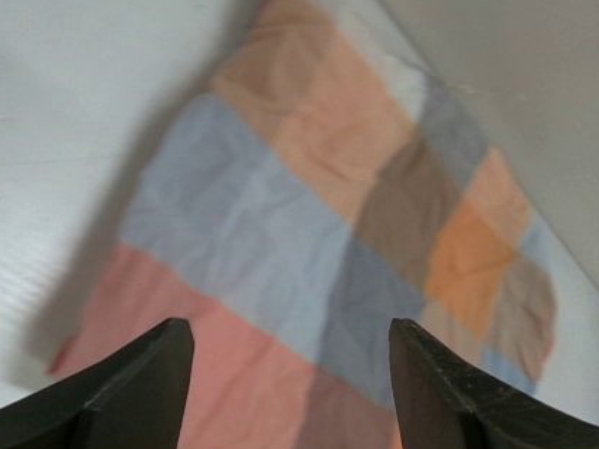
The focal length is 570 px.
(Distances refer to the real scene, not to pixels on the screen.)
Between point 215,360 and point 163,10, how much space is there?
0.671 feet

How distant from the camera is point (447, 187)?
0.471 m

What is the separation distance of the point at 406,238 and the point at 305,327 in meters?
0.132

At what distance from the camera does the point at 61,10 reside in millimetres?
293

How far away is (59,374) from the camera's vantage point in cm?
23.7

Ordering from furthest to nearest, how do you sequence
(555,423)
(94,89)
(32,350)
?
(94,89), (32,350), (555,423)

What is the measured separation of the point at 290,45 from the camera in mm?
370

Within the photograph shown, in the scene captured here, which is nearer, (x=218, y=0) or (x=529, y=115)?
(x=218, y=0)

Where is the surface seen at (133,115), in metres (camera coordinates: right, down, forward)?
(-0.090, -0.058, 0.312)

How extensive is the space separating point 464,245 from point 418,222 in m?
0.067

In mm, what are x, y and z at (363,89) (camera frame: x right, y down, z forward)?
(46, -95, 408)

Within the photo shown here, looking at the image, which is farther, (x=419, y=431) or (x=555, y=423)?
(x=419, y=431)

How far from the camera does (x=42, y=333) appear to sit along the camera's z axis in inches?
10.12

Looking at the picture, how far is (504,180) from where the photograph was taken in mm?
532

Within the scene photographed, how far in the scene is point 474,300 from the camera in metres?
0.510

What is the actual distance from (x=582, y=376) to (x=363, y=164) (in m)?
0.519

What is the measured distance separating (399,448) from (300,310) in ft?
0.468

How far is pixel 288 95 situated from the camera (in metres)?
0.368

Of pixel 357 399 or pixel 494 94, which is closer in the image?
pixel 357 399

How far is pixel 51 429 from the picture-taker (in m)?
0.074

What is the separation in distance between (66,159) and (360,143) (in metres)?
0.205

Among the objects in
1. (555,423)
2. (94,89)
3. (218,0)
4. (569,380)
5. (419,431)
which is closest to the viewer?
(555,423)

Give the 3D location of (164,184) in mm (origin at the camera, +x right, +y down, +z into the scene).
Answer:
(-70, -20, 296)
